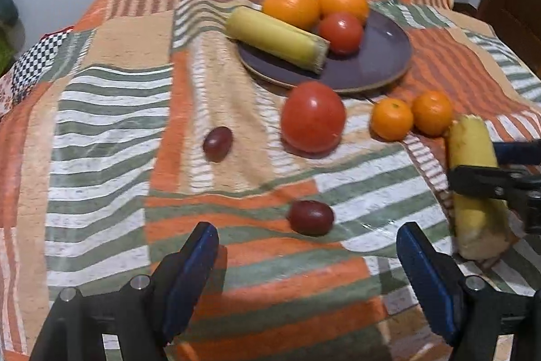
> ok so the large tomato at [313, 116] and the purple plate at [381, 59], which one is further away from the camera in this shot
purple plate
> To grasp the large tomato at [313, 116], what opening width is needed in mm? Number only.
45
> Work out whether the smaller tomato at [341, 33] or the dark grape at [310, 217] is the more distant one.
smaller tomato
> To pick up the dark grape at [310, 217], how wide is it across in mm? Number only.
28
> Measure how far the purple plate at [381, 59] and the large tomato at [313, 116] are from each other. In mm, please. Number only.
144
